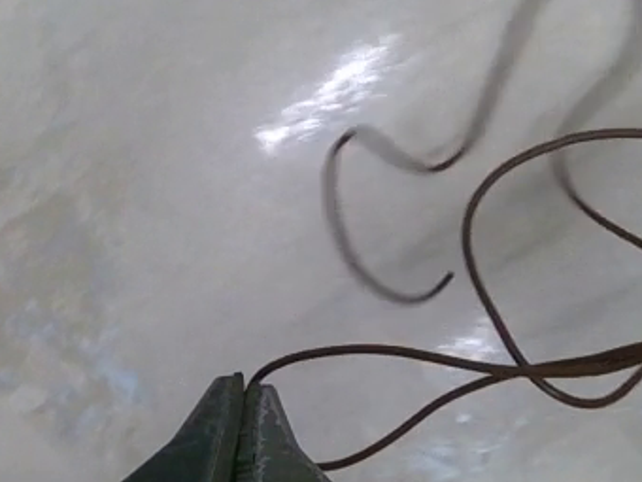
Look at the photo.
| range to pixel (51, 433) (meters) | 0.261 |
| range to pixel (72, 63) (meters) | 0.222 |
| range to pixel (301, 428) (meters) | 0.232 |
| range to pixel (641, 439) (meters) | 0.205 |
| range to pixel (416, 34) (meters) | 0.194 |
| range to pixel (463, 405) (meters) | 0.216 |
